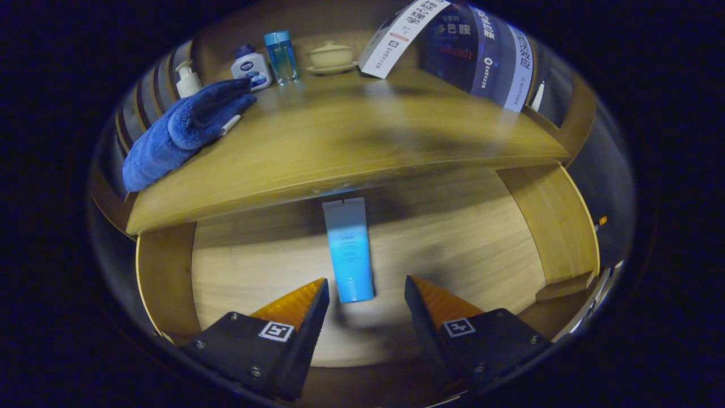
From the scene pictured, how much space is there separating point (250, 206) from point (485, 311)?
0.786ft

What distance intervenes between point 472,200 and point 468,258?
8.4 centimetres

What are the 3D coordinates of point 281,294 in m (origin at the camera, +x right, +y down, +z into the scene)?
(-0.087, 0.097, 0.159)

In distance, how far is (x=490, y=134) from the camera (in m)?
0.11

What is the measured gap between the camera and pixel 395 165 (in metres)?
0.09

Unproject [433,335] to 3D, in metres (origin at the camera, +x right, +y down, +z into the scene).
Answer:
(0.031, 0.065, 0.063)

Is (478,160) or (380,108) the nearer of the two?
(478,160)

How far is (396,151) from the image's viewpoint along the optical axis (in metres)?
0.10

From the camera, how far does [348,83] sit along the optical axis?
17.1 centimetres

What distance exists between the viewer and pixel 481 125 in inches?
4.50

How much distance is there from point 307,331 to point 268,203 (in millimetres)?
81

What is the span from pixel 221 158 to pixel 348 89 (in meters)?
0.15

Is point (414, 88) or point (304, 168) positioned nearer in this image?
point (304, 168)

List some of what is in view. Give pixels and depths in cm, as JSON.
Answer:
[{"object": "drawer", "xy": [453, 238], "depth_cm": 18.4}]

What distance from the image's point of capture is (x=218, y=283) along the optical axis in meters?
0.16

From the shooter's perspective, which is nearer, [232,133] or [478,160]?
[478,160]

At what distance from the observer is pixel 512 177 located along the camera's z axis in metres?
0.20

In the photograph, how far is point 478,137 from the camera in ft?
0.34
